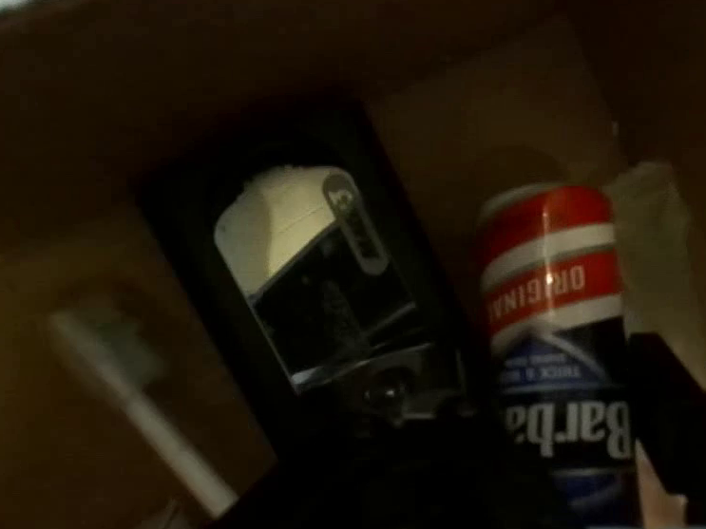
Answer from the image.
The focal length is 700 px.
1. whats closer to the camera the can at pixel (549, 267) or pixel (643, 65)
the can at pixel (549, 267)
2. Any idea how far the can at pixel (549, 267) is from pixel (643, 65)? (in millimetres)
66 millimetres
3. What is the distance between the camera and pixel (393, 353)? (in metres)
0.164 metres
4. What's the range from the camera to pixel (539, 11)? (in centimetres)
18.6 centimetres
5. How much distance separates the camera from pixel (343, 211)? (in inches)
6.5 inches
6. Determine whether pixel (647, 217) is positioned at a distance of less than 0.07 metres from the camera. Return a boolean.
false
